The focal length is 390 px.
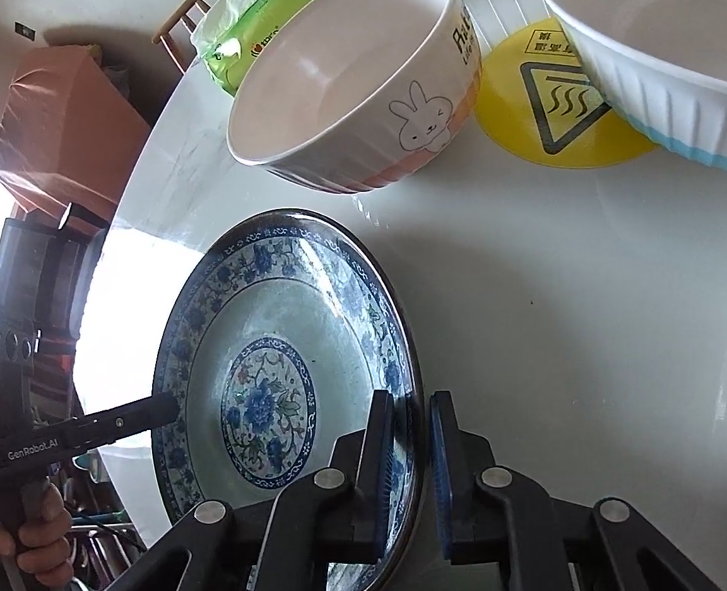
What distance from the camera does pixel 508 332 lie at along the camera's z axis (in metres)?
0.12

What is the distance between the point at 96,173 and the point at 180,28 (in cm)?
95.4

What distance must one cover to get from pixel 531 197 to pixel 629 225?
0.04 metres

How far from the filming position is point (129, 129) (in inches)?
65.56

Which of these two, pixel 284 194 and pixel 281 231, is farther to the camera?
pixel 284 194

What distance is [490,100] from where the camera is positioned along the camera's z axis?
15.1 cm

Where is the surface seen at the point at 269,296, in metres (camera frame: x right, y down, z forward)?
(-0.047, 0.000, 0.191)

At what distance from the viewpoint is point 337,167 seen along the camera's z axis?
5.01 inches

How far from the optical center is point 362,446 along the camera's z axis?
0.09m

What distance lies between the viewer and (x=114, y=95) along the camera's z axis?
153.1 centimetres

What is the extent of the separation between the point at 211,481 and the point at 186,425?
40mm

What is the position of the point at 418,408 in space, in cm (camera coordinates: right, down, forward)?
(1.6, 3.4, 11.3)

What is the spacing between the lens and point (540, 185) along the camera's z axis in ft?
0.42

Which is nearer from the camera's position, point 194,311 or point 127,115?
point 194,311

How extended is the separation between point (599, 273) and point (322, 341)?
0.367ft

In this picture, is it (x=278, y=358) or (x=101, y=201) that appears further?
(x=101, y=201)

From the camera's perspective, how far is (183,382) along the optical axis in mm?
219
